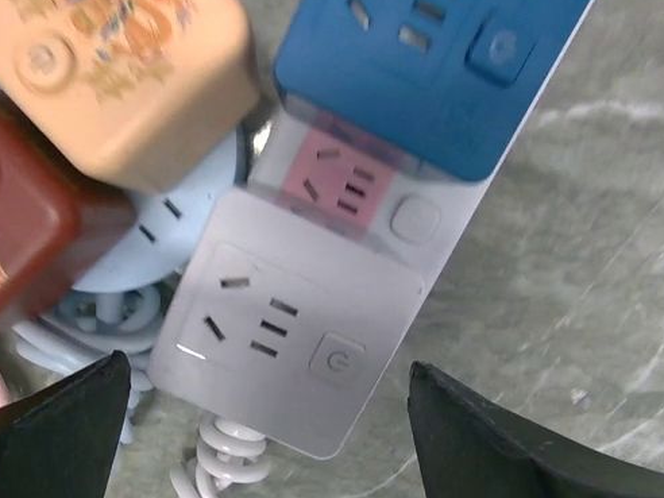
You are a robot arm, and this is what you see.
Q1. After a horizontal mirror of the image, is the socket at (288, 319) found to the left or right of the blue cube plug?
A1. Right.

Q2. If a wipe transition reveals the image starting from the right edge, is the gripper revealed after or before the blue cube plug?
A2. After.

